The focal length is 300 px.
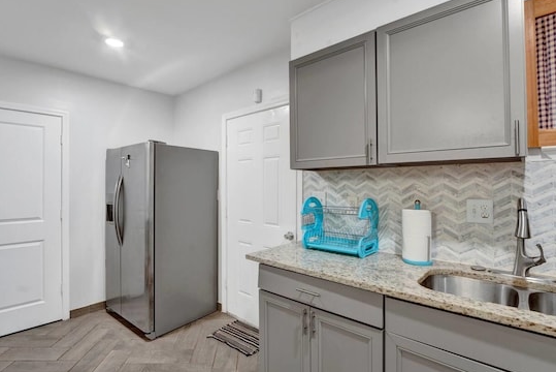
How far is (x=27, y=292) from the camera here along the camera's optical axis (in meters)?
2.66

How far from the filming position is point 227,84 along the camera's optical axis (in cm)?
311

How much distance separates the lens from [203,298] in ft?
10.0

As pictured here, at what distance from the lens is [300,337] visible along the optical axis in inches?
64.0

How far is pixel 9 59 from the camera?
101 inches

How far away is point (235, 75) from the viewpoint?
3.01m

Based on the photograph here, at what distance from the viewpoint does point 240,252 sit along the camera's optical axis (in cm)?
300

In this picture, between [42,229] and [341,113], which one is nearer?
[341,113]

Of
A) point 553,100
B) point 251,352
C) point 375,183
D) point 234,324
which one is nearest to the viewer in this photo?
point 553,100

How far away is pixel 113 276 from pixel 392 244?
2.72 meters

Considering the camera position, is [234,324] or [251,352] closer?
[251,352]

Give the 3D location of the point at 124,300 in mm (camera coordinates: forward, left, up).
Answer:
(2853, 1511, -1116)

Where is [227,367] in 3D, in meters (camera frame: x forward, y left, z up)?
(2.25, 0.39, -1.37)

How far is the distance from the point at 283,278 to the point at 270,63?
6.25 ft

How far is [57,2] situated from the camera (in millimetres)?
1823

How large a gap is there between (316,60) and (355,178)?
2.68ft

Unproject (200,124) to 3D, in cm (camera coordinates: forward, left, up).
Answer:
(345, 92, 72)

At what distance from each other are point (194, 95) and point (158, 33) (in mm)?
1286

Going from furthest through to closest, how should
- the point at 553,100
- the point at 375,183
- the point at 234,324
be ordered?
1. the point at 234,324
2. the point at 375,183
3. the point at 553,100

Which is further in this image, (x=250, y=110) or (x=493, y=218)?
(x=250, y=110)

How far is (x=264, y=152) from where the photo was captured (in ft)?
8.99

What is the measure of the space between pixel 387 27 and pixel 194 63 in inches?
74.4

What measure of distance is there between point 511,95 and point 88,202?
3.52 metres
